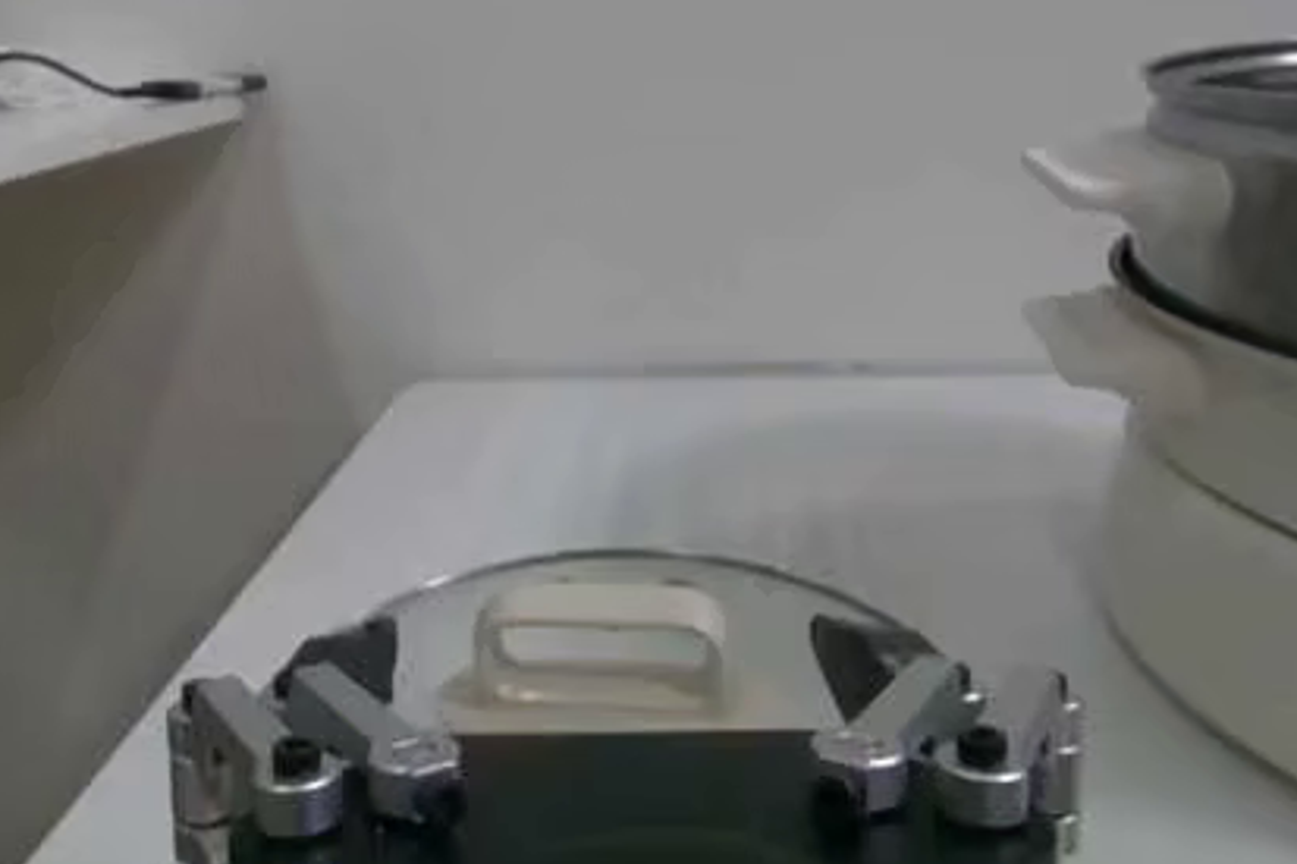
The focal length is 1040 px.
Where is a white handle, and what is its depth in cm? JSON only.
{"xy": [1125, 177], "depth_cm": 32.7}
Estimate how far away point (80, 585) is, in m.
0.879
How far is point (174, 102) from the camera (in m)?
0.633
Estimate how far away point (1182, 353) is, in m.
0.335
